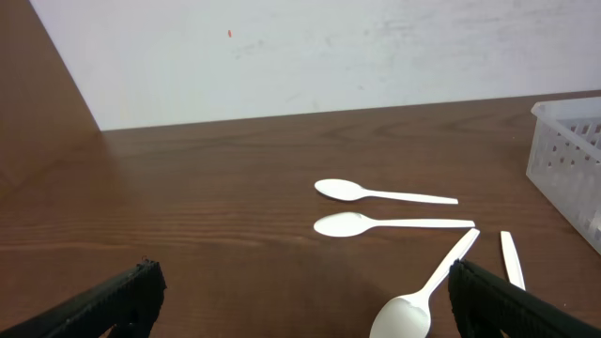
**Question:** Is the white spoon @ [339, 189] on the right-hand or left-hand side of the white basket @ [564, 163] in this picture?
**Answer:** Left.

**Question:** What sideways direction in this view does the utensil @ [404, 320] need to be moved for it to be in line with the gripper?
**Answer:** Left.

**Question:** Using the white basket @ [564, 163] as the anchor, which vertical direction in the image is the utensil @ [404, 320]? Answer up or down.
**Answer:** Down.

**Question:** With the camera as the reference point, is the utensil @ [404, 320] farther or closer than the white spoon @ [339, 189]?
**Answer:** Closer.

**Question:** Toward the white spoon @ [339, 189], does the utensil @ [404, 320] need to move up or down in the image?
**Answer:** Up.

